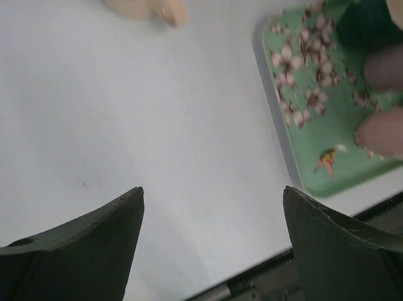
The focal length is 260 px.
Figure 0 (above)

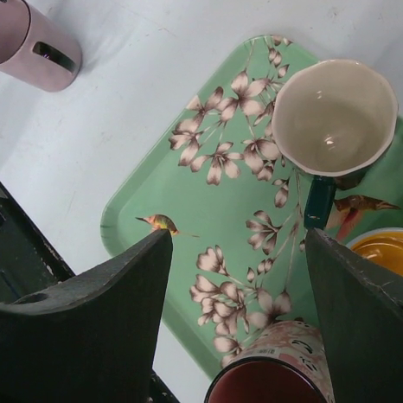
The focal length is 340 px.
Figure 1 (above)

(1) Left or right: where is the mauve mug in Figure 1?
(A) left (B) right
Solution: (A)
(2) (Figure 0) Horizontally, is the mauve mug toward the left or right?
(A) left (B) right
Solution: (B)
